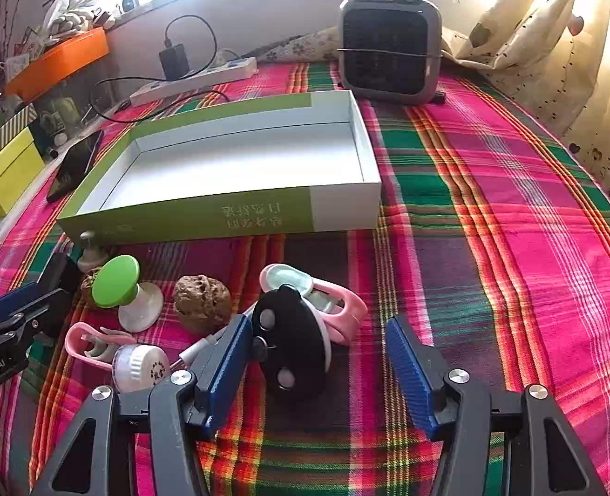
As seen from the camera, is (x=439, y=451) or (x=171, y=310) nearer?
(x=439, y=451)

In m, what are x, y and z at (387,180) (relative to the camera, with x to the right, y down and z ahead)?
(0.060, -0.049, 0.199)

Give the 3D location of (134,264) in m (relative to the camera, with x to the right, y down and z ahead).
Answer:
(-0.090, 0.009, 0.133)

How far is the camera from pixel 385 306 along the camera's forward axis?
136mm

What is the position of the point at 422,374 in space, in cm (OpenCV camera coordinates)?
(3.5, 3.8, 7.5)

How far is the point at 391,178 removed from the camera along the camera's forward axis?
0.656 feet

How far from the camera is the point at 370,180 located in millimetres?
153

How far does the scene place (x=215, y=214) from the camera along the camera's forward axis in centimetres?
16.0

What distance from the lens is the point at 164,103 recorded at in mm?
412

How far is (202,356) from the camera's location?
85 mm

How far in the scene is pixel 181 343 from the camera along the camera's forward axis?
133 millimetres

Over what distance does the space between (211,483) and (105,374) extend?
8.6cm

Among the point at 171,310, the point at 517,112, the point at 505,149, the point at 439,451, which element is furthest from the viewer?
the point at 517,112

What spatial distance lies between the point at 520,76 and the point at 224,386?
78.5 cm

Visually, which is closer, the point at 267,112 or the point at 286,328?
the point at 286,328

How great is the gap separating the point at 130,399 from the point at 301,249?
12.0 centimetres

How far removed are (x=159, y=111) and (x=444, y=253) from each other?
45.1cm

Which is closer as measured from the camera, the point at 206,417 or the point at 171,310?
the point at 206,417

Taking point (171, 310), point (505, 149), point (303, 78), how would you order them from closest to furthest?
point (171, 310)
point (505, 149)
point (303, 78)

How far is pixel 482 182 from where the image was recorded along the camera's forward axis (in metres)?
0.190

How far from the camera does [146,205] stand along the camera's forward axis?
155mm

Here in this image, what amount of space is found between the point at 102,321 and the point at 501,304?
234 mm

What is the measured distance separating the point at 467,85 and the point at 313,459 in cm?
51.2
